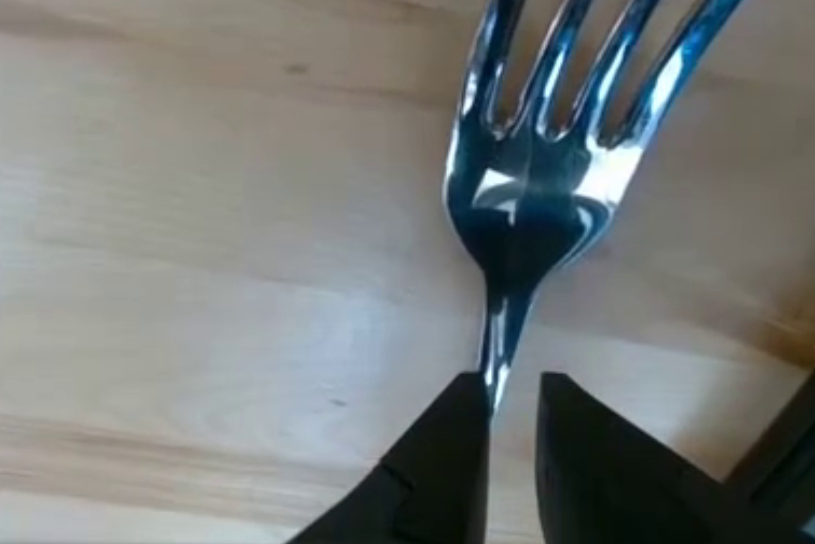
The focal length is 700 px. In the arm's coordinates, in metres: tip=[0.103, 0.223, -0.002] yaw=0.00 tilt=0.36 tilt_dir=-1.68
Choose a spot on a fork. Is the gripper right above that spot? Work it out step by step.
Fork: pixel (540, 178)
Where the gripper would land: (510, 365)
Error right in the picture ~ 0.002 m
Error up in the picture ~ 0.034 m
Picture right, in the arm's axes = (cos(yaw), sin(yaw)) = (cos(0.00), sin(0.00)) = (1.000, 0.000)
Picture up, in the arm's axes = (-sin(yaw), cos(yaw)) = (0.000, 1.000)
Move = error right * picture right + error up * picture up = 0.002 * (1.000, 0.000) + 0.034 * (0.000, 1.000) = (0.002, 0.034) m
Goal = tip + move = (0.103, 0.223) + (0.002, 0.034) = (0.105, 0.257) m
Length of the move = sqrt(0.002**2 + 0.034**2) = 0.034 m
Lined up (within 0.02 m)? 0.034 >= 0.02, so no
